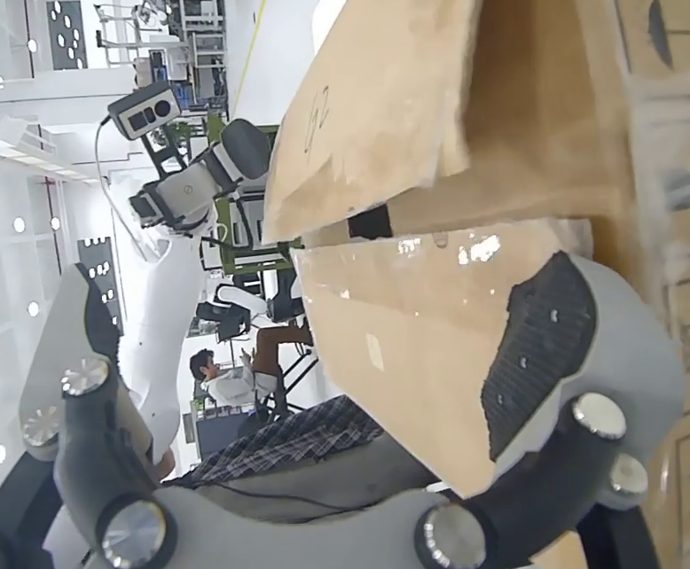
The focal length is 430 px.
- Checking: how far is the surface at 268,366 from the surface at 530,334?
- 369.7 centimetres
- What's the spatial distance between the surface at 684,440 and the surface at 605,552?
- 5.4 centimetres
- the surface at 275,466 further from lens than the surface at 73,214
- no
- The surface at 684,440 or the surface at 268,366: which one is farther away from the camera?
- the surface at 268,366
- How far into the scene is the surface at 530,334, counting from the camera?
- 8.6 centimetres
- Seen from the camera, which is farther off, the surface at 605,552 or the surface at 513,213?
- the surface at 513,213
